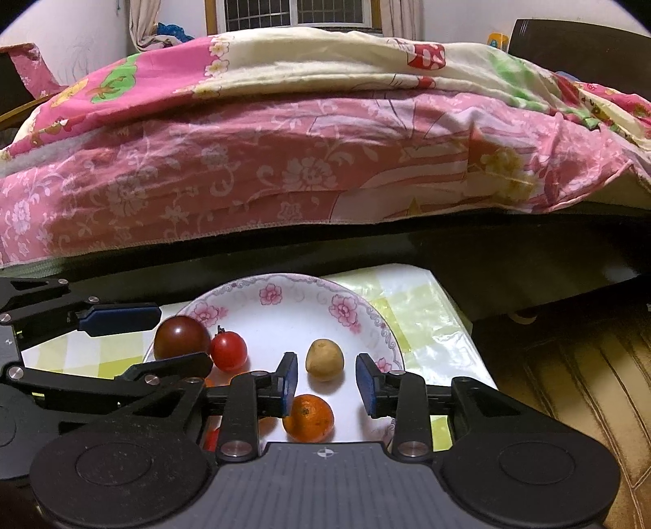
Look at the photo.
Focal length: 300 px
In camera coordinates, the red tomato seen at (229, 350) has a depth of 19.9 cm.
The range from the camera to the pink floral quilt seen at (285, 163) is 22.3 cm.
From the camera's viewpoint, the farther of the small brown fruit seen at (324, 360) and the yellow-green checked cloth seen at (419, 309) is the yellow-green checked cloth.
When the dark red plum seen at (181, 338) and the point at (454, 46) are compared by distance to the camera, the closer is the dark red plum seen at (181, 338).
